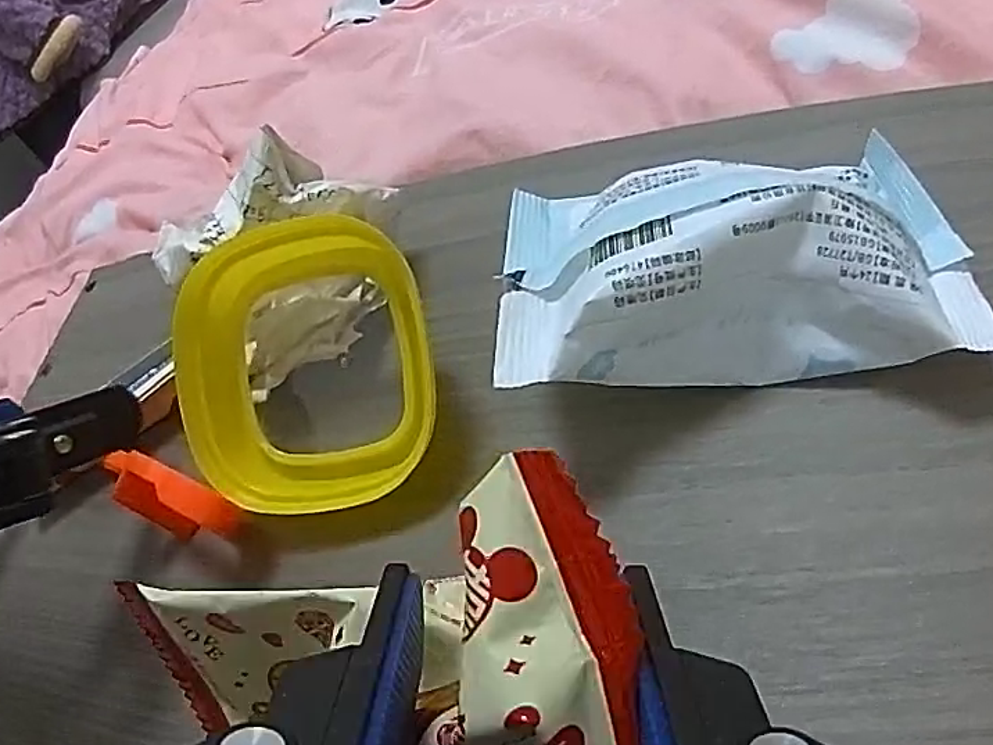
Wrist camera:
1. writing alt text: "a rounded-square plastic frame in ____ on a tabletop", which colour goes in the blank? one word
Yellow
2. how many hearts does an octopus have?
Three hearts
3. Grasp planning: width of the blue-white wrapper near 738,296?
Just about 5.1 cm.
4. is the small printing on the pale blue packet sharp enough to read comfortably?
No, the small print is soft and mostly hard to read, though the barcode shows up.
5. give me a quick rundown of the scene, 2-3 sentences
A gripper with blue-lined jaws is around a cream and red snack packet over a grey wood-grain surface. Also on the surface are a similar packet, a pale blue and white packet, a yellow rounded-square frame, crumpled packaging and a small orange piece. Pink fabric with white cloud shapes lies behind it all.
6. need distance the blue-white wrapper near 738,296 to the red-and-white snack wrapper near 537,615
~9.2 cm
